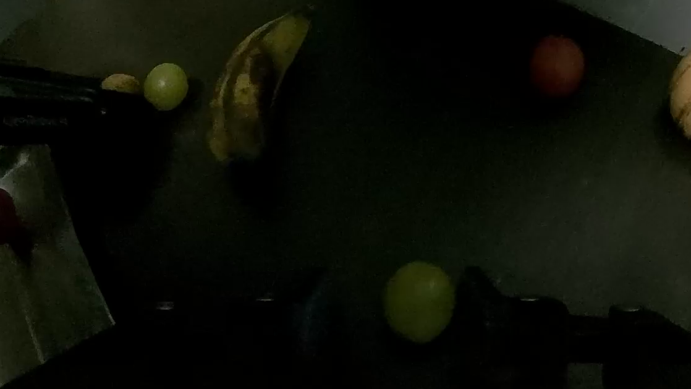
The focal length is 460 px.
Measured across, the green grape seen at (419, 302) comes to 1.0 inches.
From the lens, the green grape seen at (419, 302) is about 6.0 inches away.
